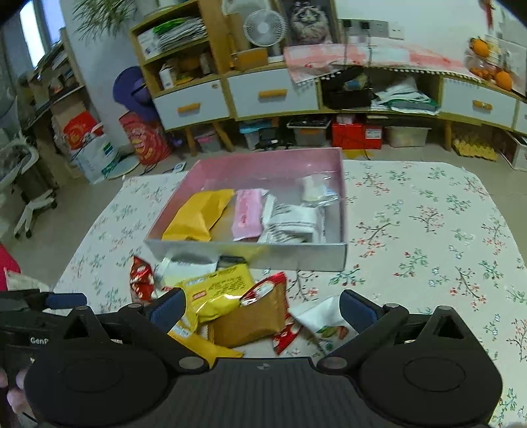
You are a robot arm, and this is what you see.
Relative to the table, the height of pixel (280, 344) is 18 mm.
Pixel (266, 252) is 35 mm above the table.
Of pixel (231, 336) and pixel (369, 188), pixel (369, 188) is lower.
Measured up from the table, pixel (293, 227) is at 48 mm.
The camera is 232 mm above the table.
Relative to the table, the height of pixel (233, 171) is 15 mm.
